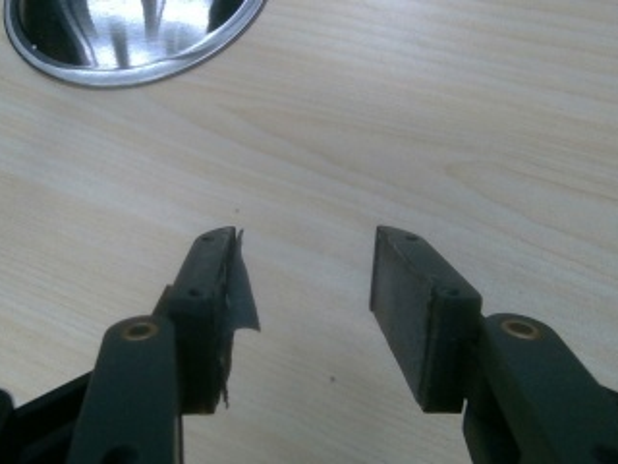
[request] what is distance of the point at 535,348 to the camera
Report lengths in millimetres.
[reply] 68 millimetres
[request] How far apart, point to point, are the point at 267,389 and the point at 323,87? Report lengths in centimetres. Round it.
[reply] 13 centimetres
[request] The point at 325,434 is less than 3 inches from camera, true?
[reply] no
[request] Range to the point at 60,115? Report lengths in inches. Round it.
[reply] 7 inches
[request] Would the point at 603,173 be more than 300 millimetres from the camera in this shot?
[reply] no
